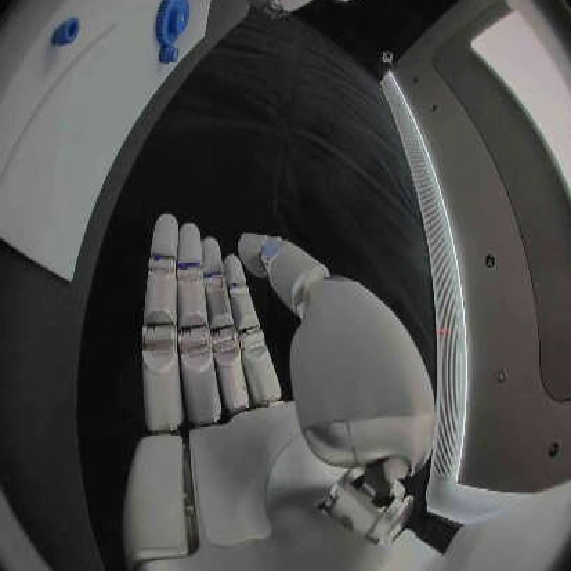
Of the spot at pixel (425, 263) and the spot at pixel (321, 195), the one in front from the camera's view is the spot at pixel (321, 195).
The spot at pixel (306, 159) lies at roughly 33.3 inches from the camera.
Between the spot at pixel (332, 246) and the spot at pixel (394, 118), the nearer to the camera turns out to be the spot at pixel (332, 246).
When the spot at pixel (412, 317) and the spot at pixel (418, 136) are compared by camera distance, the farther is the spot at pixel (418, 136).
